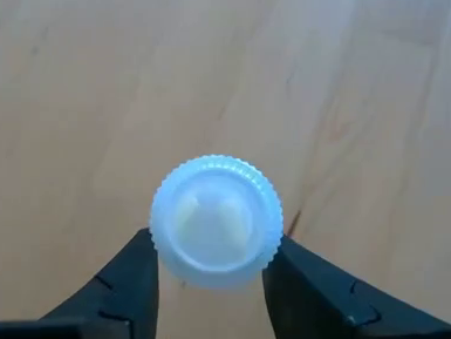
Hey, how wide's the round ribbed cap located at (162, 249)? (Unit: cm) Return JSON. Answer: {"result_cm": 2.9}
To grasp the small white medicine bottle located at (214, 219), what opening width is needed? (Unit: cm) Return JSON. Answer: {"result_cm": 2.9}
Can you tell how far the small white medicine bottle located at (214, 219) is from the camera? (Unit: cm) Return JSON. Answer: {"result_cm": 8.2}
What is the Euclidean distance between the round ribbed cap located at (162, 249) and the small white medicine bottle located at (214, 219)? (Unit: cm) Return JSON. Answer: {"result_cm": 1.3}
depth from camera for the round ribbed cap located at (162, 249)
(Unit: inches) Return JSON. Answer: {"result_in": 3.3}
